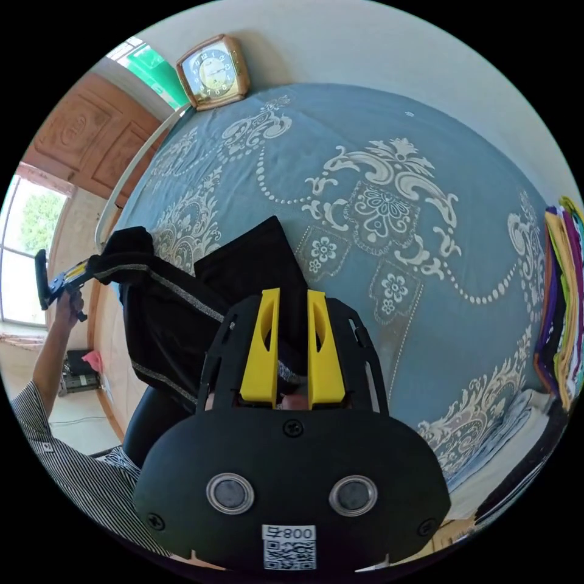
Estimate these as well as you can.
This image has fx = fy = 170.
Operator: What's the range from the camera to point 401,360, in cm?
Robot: About 17.9 centimetres.
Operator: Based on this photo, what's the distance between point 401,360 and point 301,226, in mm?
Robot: Roughly 224 millimetres in a straight line.
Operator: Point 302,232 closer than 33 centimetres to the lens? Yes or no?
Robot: Yes.
